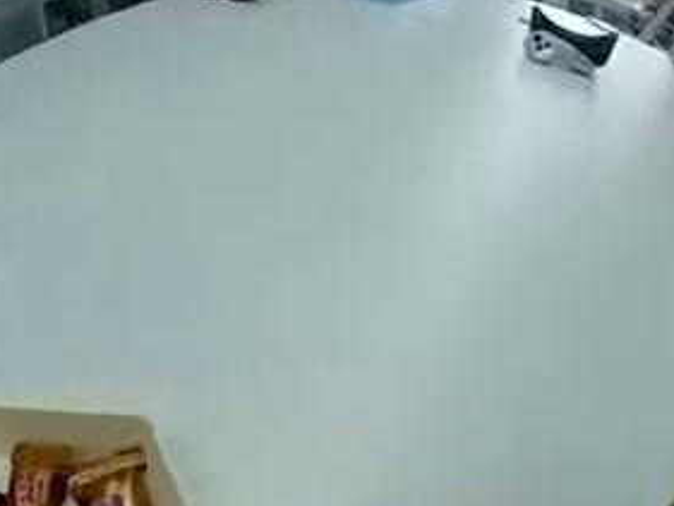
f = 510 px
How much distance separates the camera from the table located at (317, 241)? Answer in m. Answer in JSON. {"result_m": 0.367}
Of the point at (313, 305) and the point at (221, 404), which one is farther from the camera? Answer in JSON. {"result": "point at (313, 305)"}
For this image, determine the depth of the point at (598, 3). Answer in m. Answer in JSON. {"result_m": 2.422}
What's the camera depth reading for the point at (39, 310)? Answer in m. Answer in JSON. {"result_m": 0.300}
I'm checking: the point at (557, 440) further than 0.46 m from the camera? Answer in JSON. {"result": false}
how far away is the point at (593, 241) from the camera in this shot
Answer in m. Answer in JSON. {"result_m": 0.404}
